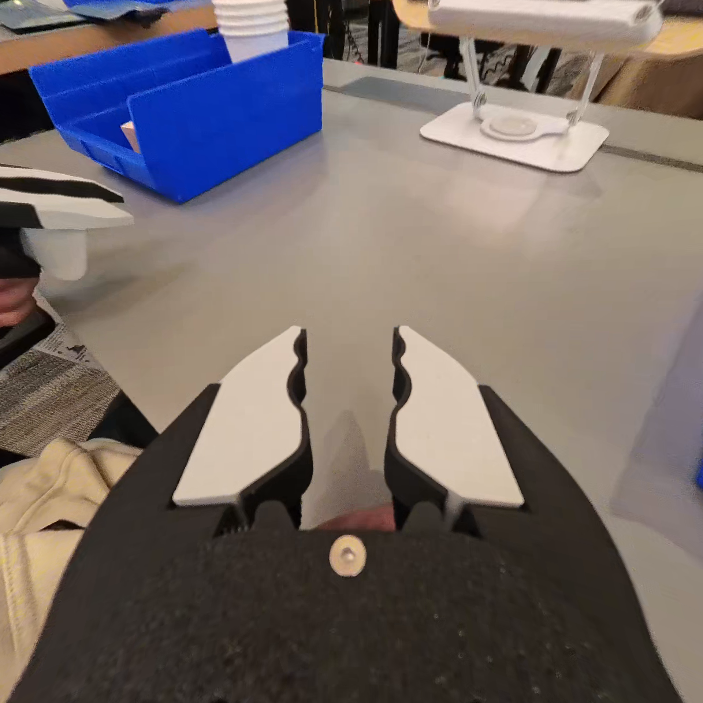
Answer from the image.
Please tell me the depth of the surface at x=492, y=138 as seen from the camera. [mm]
416

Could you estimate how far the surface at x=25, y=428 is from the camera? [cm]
98

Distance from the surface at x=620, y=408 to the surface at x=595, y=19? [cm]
33

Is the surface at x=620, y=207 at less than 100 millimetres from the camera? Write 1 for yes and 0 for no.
0

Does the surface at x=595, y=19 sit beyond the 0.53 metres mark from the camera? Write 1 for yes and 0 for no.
0

